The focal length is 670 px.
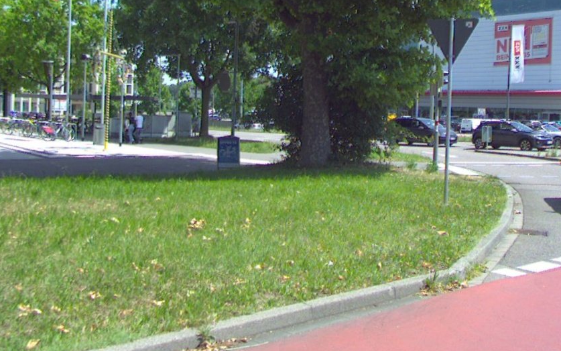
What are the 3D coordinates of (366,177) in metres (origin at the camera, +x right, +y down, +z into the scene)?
(1.73, 0.02, 13.57)

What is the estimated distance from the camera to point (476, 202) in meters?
11.0

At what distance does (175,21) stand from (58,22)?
142ft

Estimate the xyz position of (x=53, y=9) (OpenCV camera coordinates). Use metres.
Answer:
(-18.35, -12.94, 52.21)

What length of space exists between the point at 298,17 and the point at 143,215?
1129cm

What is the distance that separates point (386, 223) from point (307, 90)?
28.3ft

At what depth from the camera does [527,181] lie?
1768 centimetres

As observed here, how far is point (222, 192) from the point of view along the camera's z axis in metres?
9.77

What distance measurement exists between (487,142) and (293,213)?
29.5 metres

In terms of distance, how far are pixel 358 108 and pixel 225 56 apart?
21196 millimetres

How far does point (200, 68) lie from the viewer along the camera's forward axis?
40.0 meters

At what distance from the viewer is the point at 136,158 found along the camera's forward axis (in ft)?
77.3

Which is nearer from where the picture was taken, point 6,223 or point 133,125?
point 6,223

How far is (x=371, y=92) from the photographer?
14.8 meters

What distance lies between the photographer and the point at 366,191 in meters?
11.2

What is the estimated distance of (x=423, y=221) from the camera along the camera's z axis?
871cm

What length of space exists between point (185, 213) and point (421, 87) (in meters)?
9.75

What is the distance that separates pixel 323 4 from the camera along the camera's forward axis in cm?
1551

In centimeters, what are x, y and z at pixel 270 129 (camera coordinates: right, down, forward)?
(-26, -116, 1753)

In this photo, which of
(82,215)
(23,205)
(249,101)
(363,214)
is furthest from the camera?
(249,101)

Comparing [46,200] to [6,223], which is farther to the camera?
[46,200]

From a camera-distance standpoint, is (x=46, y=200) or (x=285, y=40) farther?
(x=285, y=40)

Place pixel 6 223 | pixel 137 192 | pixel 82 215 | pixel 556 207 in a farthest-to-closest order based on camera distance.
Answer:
pixel 556 207 → pixel 137 192 → pixel 82 215 → pixel 6 223
